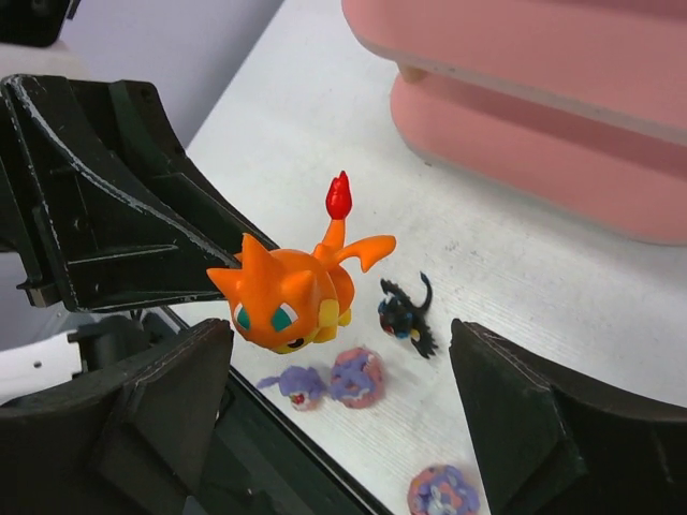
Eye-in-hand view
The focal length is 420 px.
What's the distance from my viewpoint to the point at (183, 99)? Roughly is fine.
Roughly 0.71 m.

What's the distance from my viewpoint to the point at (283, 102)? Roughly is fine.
Roughly 0.65 m.

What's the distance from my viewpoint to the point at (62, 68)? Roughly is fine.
Roughly 0.20 m.

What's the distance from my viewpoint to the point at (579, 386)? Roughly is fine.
Roughly 0.08 m.

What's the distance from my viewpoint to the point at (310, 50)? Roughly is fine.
Roughly 0.65 m.

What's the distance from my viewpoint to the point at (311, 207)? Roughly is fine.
Roughly 0.57 m.

